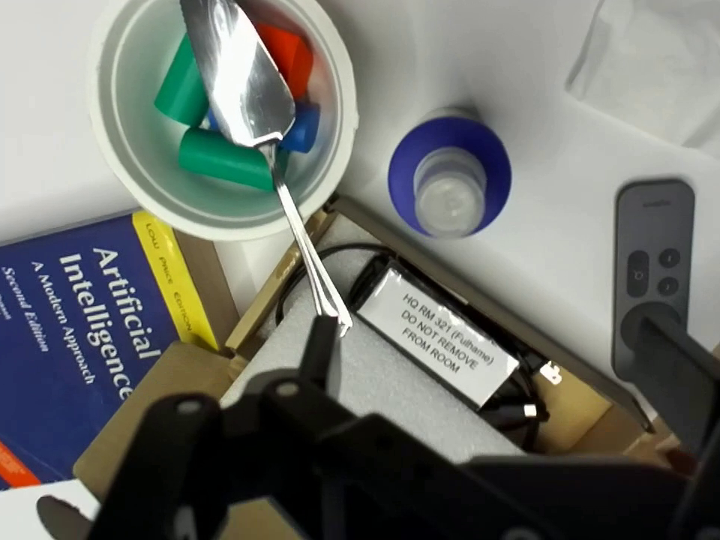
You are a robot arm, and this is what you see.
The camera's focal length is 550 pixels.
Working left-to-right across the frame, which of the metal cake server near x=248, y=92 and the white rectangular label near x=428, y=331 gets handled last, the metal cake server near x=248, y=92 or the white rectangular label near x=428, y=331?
The white rectangular label.

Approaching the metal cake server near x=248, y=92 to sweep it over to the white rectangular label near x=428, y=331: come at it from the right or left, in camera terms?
Left.

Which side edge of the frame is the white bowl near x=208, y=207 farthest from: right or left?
Right.

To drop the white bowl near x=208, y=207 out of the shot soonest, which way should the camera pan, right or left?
Right.

